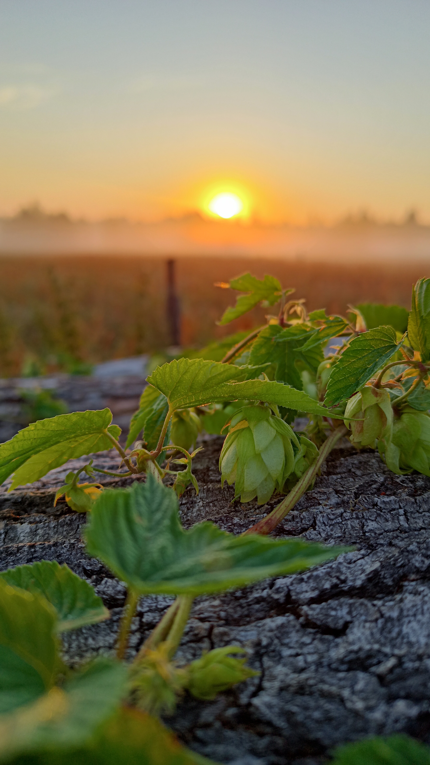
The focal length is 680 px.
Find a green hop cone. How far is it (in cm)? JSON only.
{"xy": [257, 453], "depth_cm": 23.2}
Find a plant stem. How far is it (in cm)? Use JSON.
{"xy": [298, 487], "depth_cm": 23.4}
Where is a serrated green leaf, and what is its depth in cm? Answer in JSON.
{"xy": [179, 551], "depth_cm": 16.9}
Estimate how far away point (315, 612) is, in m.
0.20
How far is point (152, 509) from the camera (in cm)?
18.1
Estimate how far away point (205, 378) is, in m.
0.23
